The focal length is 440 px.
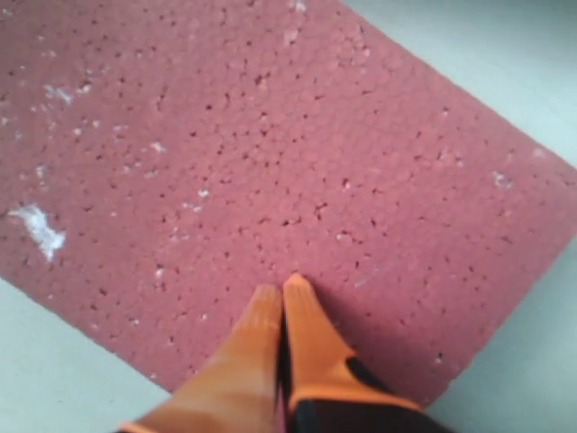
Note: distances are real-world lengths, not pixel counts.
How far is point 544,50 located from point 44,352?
0.224 m

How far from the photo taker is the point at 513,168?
0.361 feet

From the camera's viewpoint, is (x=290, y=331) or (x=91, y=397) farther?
(x=91, y=397)

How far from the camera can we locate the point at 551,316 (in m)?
0.168

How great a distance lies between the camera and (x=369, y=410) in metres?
0.064

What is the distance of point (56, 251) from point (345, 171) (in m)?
0.082

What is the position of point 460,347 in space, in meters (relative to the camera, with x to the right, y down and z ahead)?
(0.046, 0.040, 0.120)

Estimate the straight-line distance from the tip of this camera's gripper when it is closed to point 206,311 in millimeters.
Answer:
22

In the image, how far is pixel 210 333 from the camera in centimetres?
12.5

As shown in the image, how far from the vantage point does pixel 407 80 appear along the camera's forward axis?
0.108 m

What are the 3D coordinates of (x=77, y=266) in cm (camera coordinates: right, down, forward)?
(-5.8, 1.9, 12.3)

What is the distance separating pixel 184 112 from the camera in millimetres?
113

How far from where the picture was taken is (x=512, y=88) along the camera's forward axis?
0.160 meters

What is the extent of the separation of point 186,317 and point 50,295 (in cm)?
3.8

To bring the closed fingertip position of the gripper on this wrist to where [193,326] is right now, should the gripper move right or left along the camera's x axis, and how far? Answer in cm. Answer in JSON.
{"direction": "left", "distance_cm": 2.6}

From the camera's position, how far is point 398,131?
4.35 inches

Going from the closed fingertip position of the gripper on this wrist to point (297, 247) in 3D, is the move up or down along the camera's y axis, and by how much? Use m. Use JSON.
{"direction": "up", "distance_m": 0.019}

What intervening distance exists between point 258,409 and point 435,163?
0.242ft

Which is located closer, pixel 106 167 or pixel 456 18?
pixel 106 167

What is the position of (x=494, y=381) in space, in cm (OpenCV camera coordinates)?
(8.0, 7.1, 17.3)

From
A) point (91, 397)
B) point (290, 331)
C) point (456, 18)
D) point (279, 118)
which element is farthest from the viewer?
point (91, 397)

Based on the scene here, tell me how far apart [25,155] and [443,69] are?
13.7 cm

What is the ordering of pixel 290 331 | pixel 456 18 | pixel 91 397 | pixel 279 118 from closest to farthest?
pixel 290 331 → pixel 279 118 → pixel 456 18 → pixel 91 397

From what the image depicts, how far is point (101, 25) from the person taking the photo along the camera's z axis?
111 millimetres

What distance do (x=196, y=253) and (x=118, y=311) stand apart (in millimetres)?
28

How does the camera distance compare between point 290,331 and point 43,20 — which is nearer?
point 290,331

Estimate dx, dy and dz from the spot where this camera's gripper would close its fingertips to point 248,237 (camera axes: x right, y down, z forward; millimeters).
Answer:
(-10, -21, -1)
